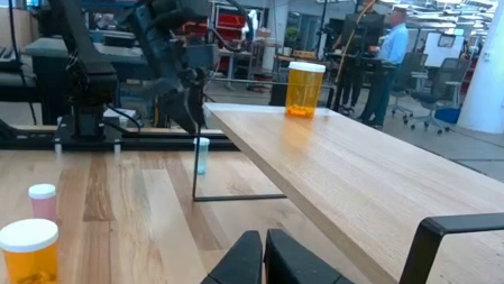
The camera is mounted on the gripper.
With the gripper not moving, is it right or left that the white cap at pixel <28, 236> must go in the image to align with it? right
is the pink bottle on the left or right of the robot's hand in this shot? left
Assuming the pink bottle stays put, should the white cap at pixel <28, 236> be carried down or up in the picture to reach it? up
